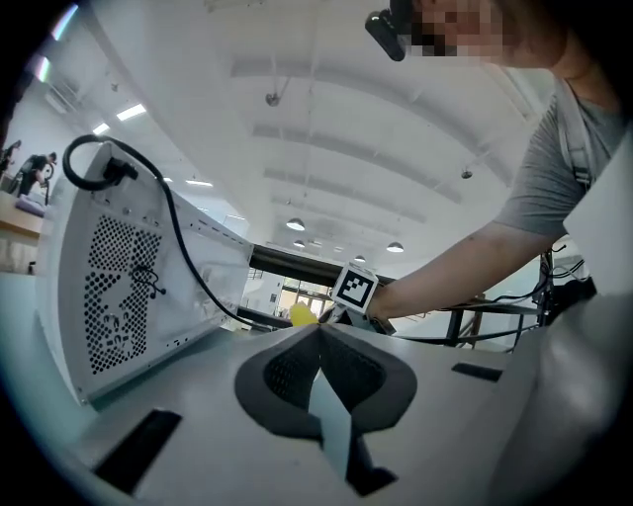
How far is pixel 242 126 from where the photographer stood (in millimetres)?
2375

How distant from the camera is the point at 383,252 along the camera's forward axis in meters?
6.598

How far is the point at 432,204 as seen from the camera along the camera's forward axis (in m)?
3.529

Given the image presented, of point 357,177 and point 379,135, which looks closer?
point 379,135

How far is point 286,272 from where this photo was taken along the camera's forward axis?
0.475 m

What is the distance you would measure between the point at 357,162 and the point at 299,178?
5.712 feet

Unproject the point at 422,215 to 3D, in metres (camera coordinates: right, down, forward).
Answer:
(3.321, -1.164, 4.101)

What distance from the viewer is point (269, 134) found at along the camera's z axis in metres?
2.782

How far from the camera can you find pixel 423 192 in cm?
329.5

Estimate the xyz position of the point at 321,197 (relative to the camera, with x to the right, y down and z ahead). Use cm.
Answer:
(13.0, -177.1, 459.2)

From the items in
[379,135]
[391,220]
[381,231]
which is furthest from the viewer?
[381,231]

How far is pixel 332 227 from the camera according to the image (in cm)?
604.4

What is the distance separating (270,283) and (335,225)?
13.969ft

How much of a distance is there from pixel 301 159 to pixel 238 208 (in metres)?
2.119

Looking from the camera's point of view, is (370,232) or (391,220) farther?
(370,232)

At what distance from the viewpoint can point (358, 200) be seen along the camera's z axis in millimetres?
4310

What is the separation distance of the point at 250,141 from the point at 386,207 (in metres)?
4.138

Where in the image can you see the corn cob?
(303, 314)
